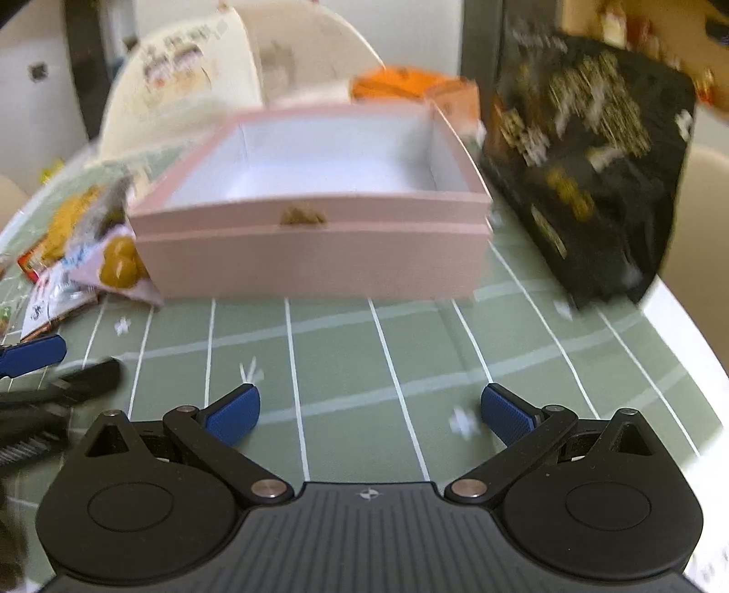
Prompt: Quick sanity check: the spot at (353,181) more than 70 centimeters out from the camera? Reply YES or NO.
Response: NO

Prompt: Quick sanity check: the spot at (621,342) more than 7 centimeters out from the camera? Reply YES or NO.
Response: YES

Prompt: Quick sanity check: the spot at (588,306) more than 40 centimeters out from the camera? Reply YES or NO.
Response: NO

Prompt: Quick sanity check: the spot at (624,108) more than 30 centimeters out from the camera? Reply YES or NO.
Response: NO

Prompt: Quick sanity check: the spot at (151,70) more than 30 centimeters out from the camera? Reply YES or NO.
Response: YES

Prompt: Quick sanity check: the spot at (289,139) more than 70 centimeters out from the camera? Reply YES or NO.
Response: NO

